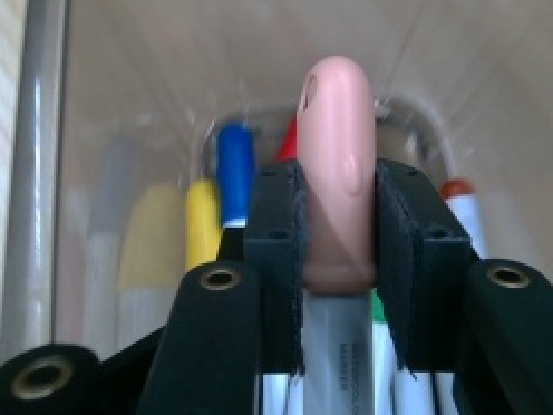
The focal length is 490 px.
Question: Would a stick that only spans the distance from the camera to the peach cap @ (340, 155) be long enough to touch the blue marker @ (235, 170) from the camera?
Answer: No

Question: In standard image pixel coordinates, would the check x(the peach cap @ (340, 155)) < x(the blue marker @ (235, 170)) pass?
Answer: No

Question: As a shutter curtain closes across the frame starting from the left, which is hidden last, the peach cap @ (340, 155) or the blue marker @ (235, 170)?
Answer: The peach cap

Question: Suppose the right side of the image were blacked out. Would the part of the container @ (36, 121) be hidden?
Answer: No

